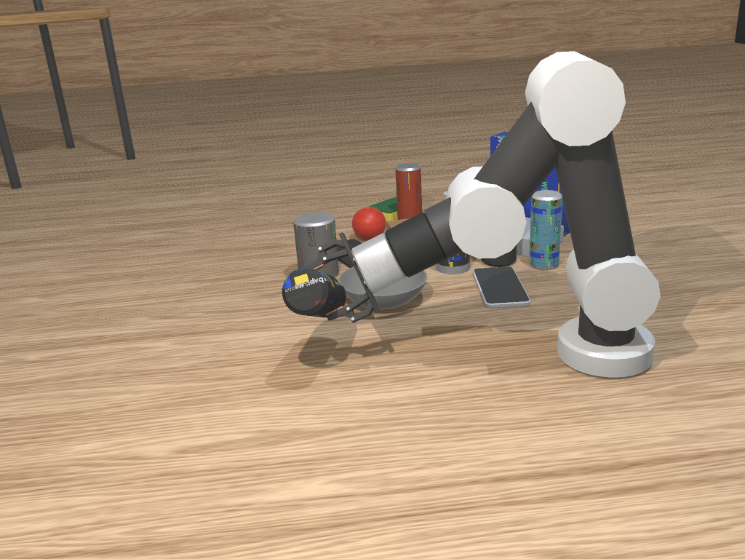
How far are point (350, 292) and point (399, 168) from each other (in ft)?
1.407

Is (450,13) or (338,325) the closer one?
(338,325)

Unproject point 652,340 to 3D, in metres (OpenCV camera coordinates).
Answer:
(0.371, 0.080, 0.928)

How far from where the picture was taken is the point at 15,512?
739mm

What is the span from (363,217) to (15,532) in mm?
870

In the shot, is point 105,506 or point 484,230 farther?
point 484,230

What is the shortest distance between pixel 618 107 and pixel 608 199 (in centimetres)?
11.4

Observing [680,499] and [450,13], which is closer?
[680,499]

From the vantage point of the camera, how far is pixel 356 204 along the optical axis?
1.679m

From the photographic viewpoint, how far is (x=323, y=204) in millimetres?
1700

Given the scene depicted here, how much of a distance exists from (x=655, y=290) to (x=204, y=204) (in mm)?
1195

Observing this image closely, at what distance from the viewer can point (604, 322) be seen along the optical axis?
34.97 inches

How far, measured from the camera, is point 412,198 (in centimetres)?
145.7

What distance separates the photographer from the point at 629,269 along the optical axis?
858 mm

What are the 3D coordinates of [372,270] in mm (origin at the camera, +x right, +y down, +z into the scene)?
(0, -12, 922)

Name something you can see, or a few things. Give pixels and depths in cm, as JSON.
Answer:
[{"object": "can", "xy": [408, 190], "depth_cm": 145.0}]

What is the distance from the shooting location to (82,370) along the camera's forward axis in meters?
1.012

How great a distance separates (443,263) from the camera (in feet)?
4.119
